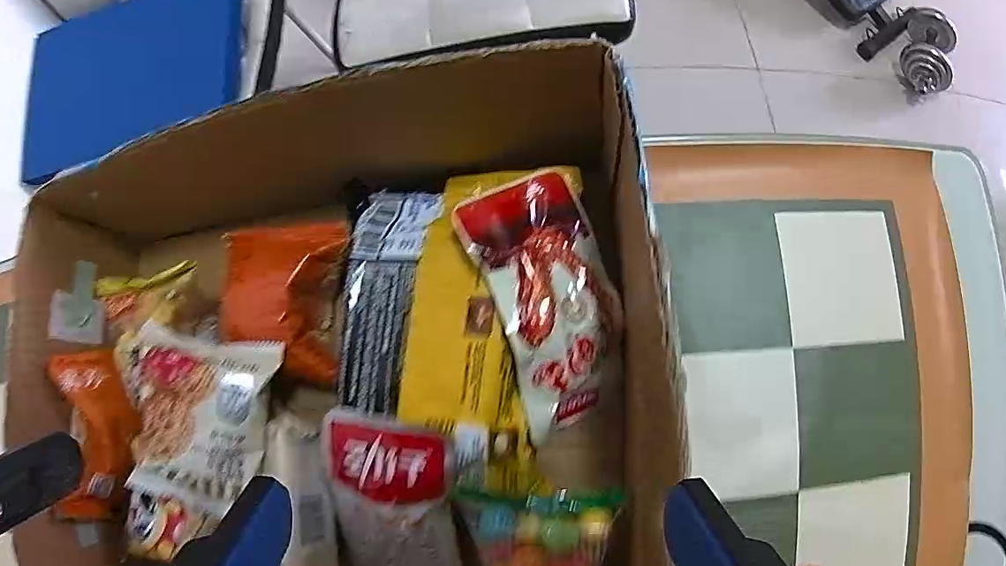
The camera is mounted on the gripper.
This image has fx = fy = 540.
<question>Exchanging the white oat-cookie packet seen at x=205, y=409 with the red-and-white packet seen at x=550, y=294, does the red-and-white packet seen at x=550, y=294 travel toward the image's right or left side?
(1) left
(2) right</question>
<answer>(1)</answer>
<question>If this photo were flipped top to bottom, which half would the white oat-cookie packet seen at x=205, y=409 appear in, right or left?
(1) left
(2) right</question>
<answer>(1)</answer>
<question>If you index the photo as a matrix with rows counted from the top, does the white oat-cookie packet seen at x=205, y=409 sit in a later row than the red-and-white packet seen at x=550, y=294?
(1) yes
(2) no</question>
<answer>(1)</answer>
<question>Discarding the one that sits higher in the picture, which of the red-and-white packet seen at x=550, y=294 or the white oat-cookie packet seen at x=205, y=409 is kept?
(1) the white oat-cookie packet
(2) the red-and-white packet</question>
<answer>(1)</answer>
